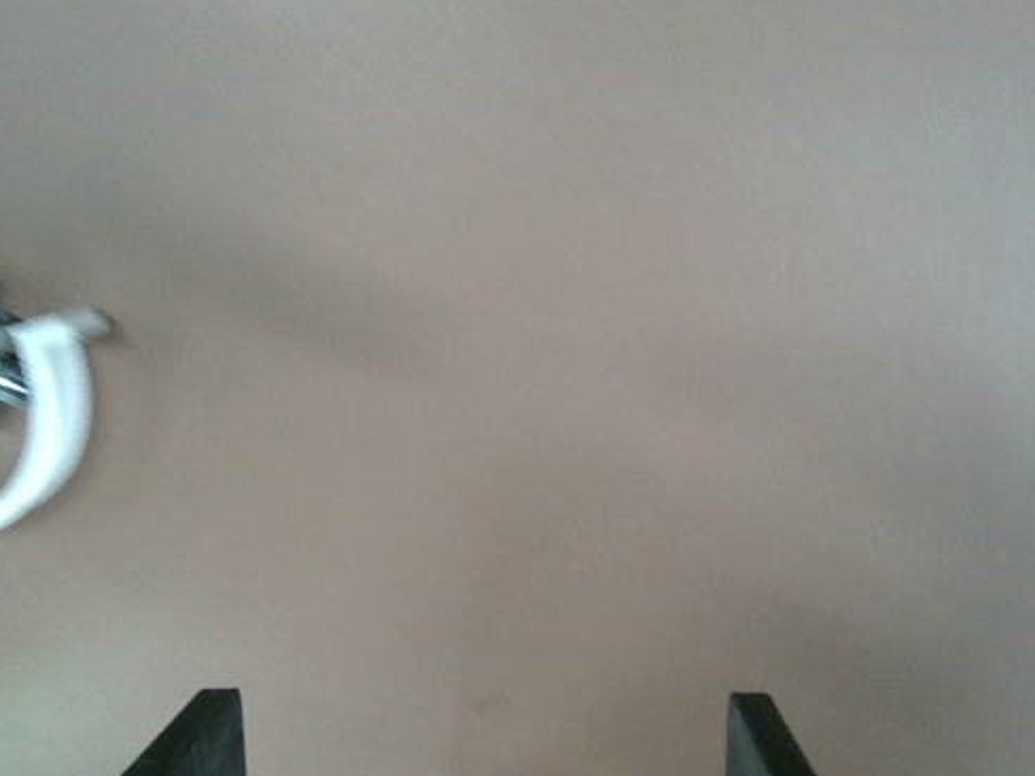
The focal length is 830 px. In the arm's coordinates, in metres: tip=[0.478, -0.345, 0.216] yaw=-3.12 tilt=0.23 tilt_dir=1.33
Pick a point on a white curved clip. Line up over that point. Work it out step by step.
White curved clip: pixel (47, 342)
Where the gripper would land: (543, 413)
Offset right in the image ≈ -0.215 m
Offset up in the image ≈ 0.040 m
Image right, in the arm's axes = (cos(yaw), sin(yaw)) = (cos(-3.12), sin(-3.12)) = (-1.000, -0.022)
Image up, in the arm's axes = (-sin(yaw), cos(yaw)) = (0.022, -1.000)
Move = offset right · image right + offset up · image up = -0.215 · (-1.000, -0.022) + 0.040 · (0.022, -1.000) = (0.216, -0.035) m
New position = tip + move = (0.478, -0.345) + (0.216, -0.035) = (0.694, -0.380) m
Length of the move = √(0.216² + (-0.035)²) = 0.219 m
Lined up before moving (within 0.02 m)? 0.219 ≥ 0.02, so no
